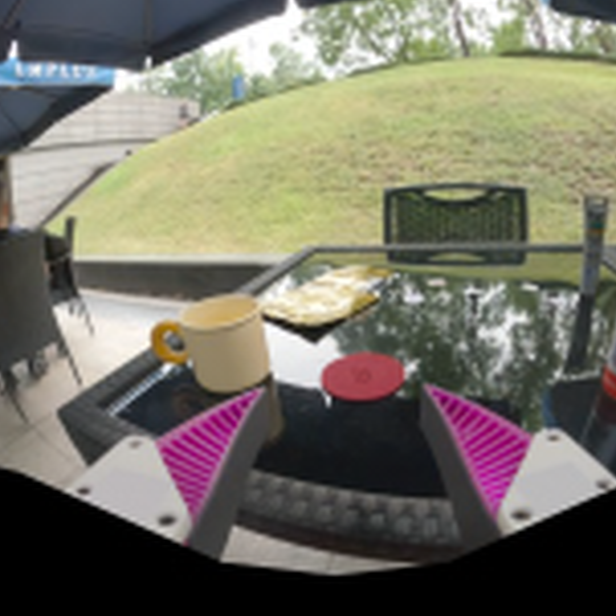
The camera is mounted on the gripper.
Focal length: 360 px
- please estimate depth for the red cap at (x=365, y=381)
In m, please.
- About 0.360 m from the camera.
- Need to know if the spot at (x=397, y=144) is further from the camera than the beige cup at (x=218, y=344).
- yes
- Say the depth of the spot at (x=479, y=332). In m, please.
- Around 0.422 m.
